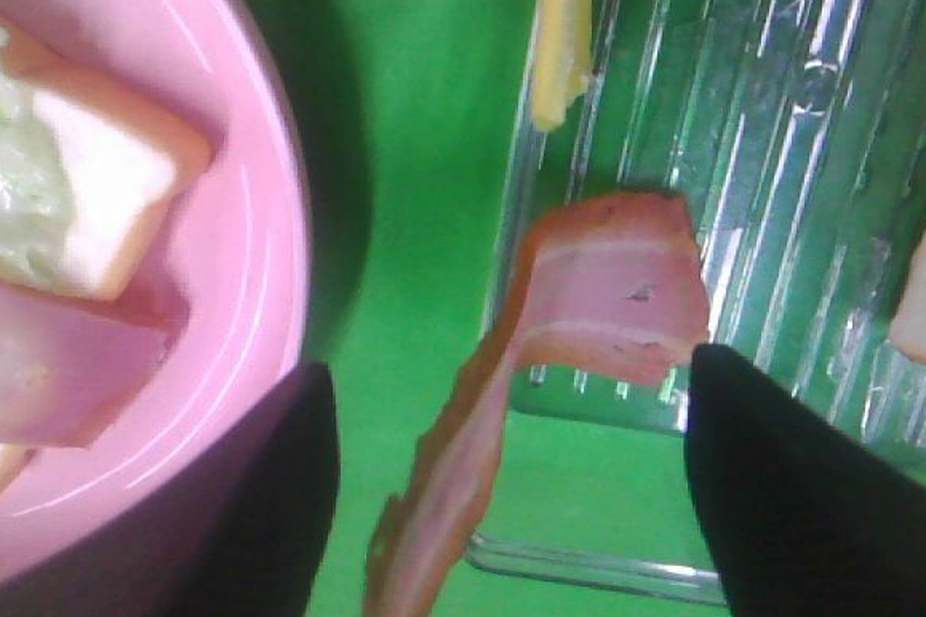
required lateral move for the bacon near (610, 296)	right
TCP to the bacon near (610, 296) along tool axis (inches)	2.8
